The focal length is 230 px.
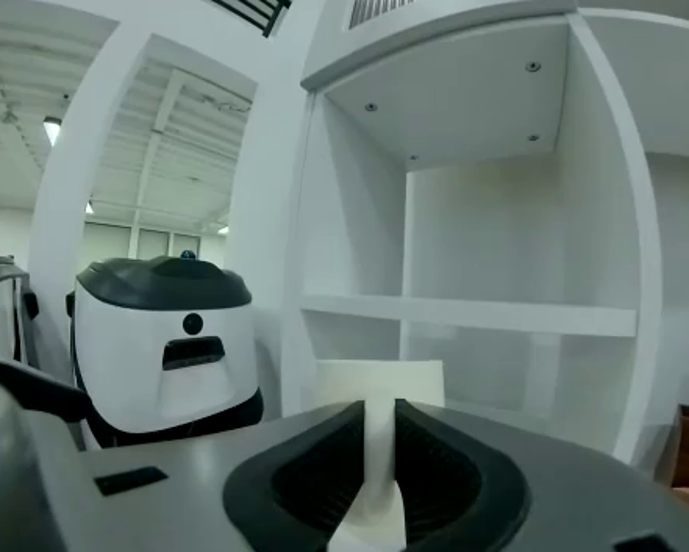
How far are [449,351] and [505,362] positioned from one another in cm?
10.9

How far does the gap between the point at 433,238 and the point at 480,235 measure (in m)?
0.093

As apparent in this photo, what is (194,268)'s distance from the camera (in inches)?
22.65

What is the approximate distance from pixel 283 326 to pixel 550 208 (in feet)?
1.462

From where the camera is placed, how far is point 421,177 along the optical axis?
471 millimetres

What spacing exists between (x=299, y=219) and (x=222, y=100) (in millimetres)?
2226

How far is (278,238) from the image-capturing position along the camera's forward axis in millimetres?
869

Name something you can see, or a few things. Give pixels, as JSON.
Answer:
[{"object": "handle", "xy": [380, 468]}]

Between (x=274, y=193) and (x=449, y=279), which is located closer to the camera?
(x=449, y=279)

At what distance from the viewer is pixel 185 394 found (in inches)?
19.85

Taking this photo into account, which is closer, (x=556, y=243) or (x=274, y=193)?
(x=556, y=243)

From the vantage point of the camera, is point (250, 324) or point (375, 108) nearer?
point (375, 108)

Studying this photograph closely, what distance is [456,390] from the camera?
398 millimetres

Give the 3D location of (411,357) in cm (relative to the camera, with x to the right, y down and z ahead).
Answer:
(14.0, 17.3, 47.0)

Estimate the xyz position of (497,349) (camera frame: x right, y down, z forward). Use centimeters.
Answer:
(27.3, 13.3, 35.8)

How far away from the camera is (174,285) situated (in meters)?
0.530

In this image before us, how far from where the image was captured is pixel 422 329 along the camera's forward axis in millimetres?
460

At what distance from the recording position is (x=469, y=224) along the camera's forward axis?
0.401m
